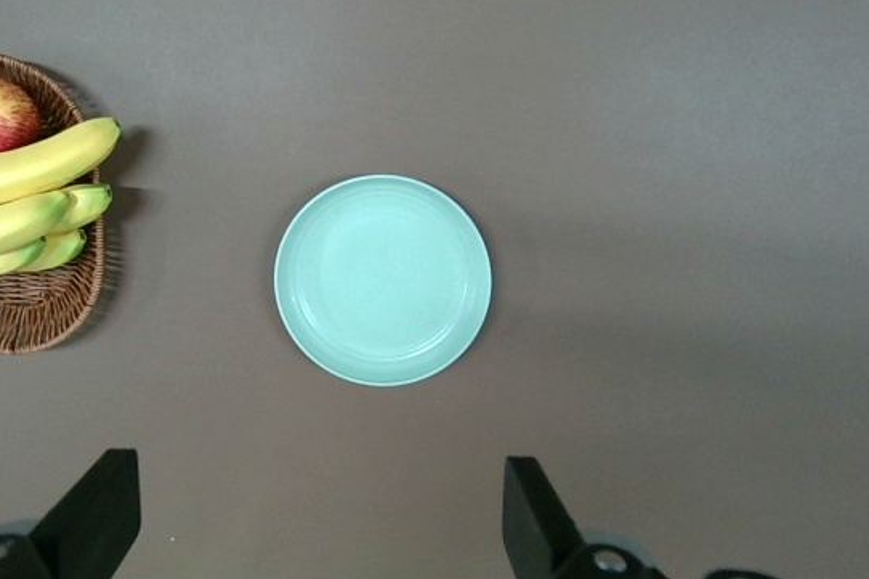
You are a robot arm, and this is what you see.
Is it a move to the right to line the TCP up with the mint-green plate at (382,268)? Yes
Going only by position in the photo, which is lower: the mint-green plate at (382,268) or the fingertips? The fingertips
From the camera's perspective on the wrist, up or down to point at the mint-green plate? Up
